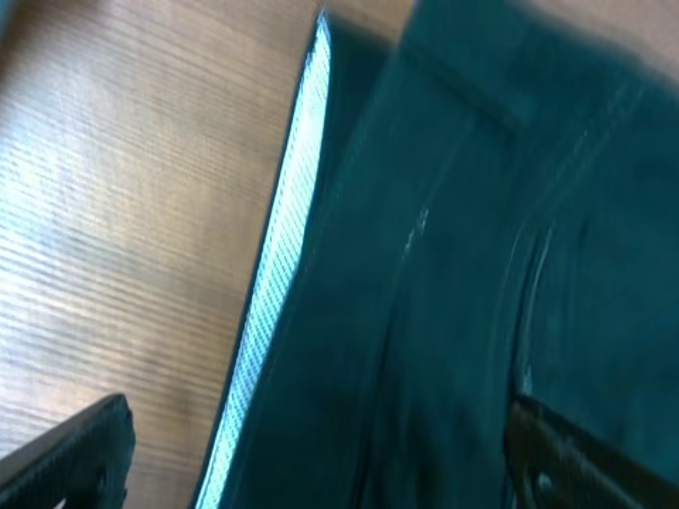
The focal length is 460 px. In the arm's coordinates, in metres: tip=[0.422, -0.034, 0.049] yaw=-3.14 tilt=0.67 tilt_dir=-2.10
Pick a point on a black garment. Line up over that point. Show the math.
Black garment: pixel (538, 259)
Going straight down, the gripper lands at: (250, 376)
Error right in the picture ≈ 0.129 m
Error up in the picture ≈ 0.045 m
Picture right, in the arm's axes = (cos(yaw), sin(yaw)) = (cos(-3.14), sin(-3.14)) = (-1.000, -0.002)
Picture up, in the arm's axes = (-sin(yaw), cos(yaw)) = (0.002, -1.000)
Move = error right · picture right + error up · picture up = 0.129 · (-1.000, -0.002) + 0.045 · (0.002, -1.000) = (-0.129, -0.045) m
Target = tip + move = (0.422, -0.034) + (-0.129, -0.045) = (0.293, -0.079) m
Distance to move = √((-0.129)² + (-0.045)²) = 0.137 m
Lined up to begin with (within 0.02 m)? 0.137 ≥ 0.02, so no
